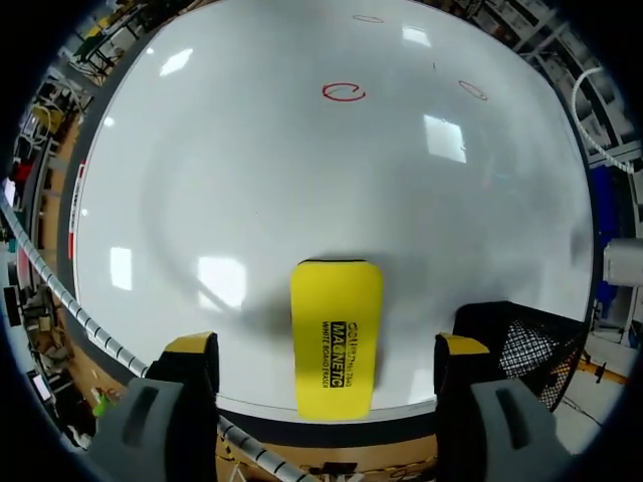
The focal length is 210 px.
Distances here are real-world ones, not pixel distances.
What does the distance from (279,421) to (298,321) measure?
0.122 metres

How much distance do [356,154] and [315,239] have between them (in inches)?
2.60

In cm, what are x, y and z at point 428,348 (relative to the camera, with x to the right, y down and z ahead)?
(8.0, 8.1, 13.8)

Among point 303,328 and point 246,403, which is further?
point 246,403

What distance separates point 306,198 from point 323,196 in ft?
0.035

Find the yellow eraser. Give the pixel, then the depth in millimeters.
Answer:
(338, 338), 108 millimeters

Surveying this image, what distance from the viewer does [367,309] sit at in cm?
10.9

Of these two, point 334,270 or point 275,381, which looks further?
point 275,381

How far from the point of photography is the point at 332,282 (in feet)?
0.355

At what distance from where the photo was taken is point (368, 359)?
0.358ft

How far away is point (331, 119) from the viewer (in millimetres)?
137

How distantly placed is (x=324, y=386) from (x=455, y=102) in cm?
25.9

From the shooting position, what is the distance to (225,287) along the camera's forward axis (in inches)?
5.27

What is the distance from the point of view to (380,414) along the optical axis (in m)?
0.137

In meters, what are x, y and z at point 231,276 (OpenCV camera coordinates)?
(-0.065, 0.021, 0.134)

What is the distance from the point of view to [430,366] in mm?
138

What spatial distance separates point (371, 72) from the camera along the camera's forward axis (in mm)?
139
